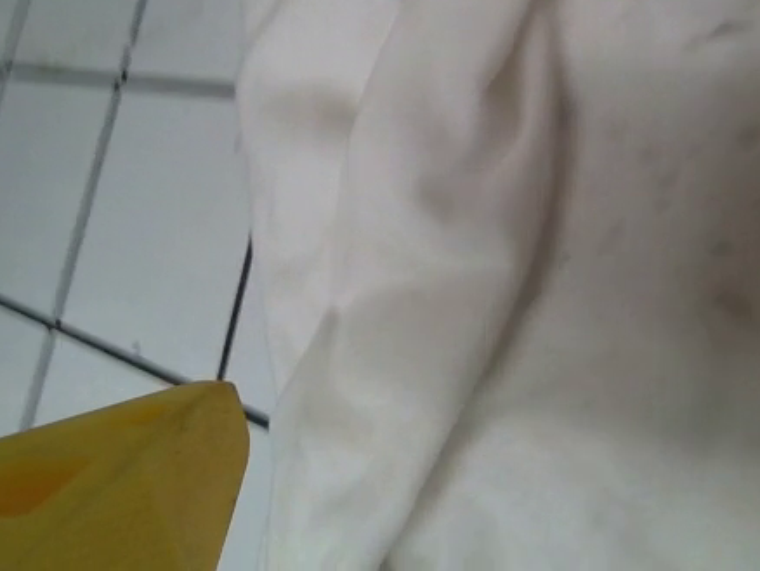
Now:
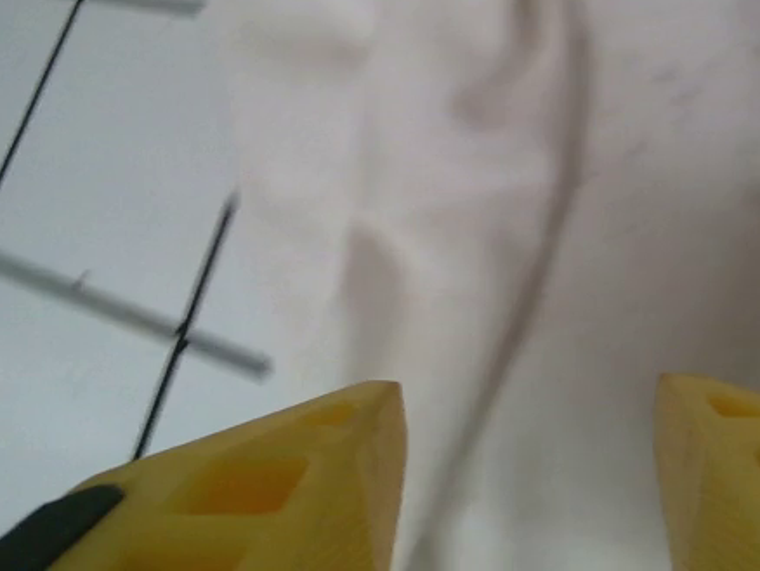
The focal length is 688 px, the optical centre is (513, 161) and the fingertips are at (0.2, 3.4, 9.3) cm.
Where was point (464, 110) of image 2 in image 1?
[431, 201]
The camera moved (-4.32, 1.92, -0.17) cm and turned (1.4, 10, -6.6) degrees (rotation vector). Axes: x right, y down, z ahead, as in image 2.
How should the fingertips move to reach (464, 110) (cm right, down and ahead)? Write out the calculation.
Same point in image 1: (431, 201)
Lens distortion: small
Corrected for the turn = (431, 201) rotated by (-1.4, -10, 6.6) degrees = (300, 203)
Disparity in x = 300 - 464 = -164 px
Pixels from centre = 300 - 513 = -213 px
Depth = (focal length * move right - pixels from centre * move ahead) / disparity = (688 * (-4.32) - (-213) * (-0.17)) / (-164) = (-2972.16 - 36.21) / (-164) = -3008.37 / (-164) = 18.3 cm
Right of the camera = (x - centre x) * depth / focal length = (464 - 513) * 18.3 / 688 = -1.3 cm
Down from the camera = (y - centre y) * depth / focal length = (110 - 161) * 18.3 / 688 = -1.4 cm
Offset = (right, down, depth) - fingertips = (-1.3, -1.4, 18.3) - (0.2, 3.4, 9.3) = (-1.5, -4.8, 9.0) cm
Between the fingers? no
